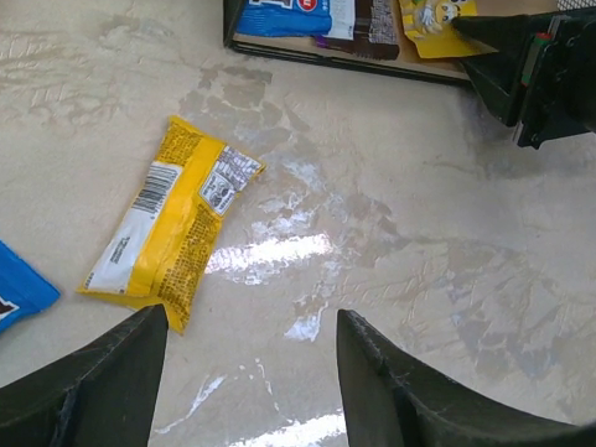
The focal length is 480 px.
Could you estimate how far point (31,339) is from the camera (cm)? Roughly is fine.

24 cm

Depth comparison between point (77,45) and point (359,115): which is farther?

point (359,115)

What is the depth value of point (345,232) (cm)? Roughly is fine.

32 cm

